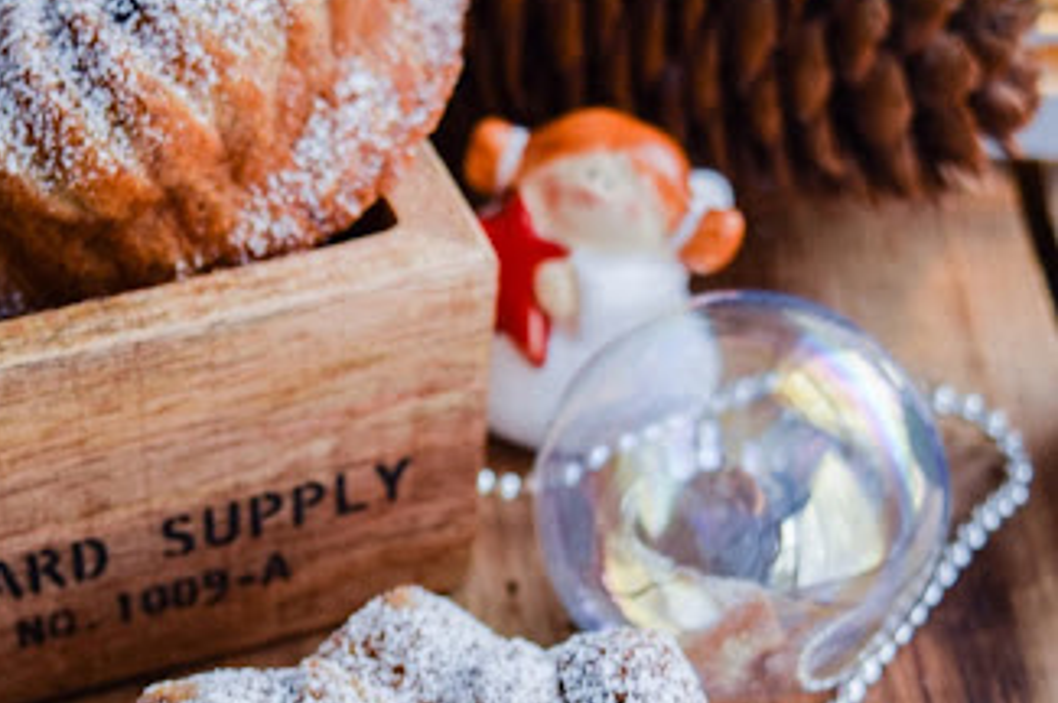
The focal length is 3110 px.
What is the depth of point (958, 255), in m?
0.477
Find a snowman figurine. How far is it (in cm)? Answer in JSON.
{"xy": [587, 245], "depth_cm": 42.8}
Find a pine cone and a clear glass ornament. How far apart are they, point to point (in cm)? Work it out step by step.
Pine cone: at (711, 8), depth: about 45.0 cm
Clear glass ornament: at (743, 489), depth: about 41.3 cm
Offset across the image: about 6.9 cm
Depth offset = 45.0 - 41.3 = 3.7 cm
Distance = sqrt(offset across the image^2 + depth offset^2) = sqrt(6.9^2 + 3.7^2) = 7.8 cm
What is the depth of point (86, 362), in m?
0.374
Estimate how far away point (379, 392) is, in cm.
39.6
